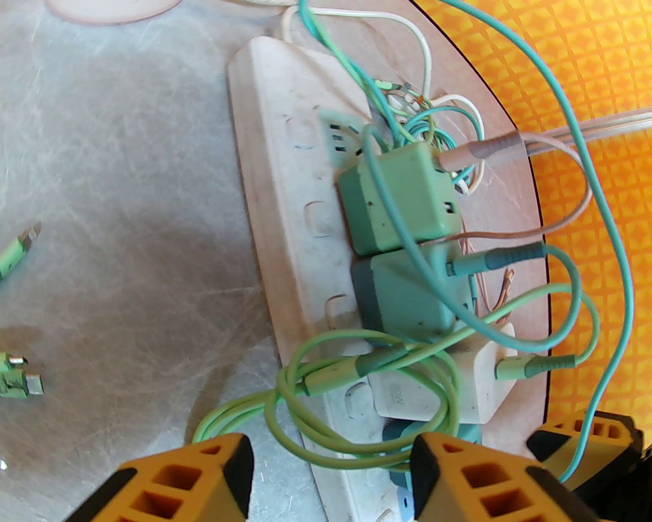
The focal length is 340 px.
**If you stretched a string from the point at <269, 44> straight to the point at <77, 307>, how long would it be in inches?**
around 5.9 inches

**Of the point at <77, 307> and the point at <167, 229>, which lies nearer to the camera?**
the point at <77, 307>

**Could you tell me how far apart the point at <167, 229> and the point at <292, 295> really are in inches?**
around 2.3 inches

